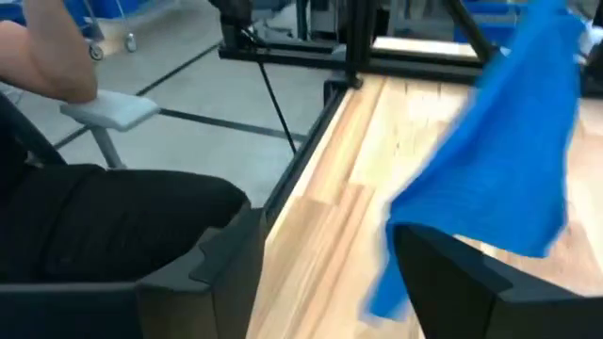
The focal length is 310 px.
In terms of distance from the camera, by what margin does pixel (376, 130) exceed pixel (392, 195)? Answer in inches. 3.4
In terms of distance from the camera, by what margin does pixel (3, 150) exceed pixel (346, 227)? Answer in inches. 8.1
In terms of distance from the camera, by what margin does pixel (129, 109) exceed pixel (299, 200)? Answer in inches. 10.7
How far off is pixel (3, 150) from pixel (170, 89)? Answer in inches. 76.9
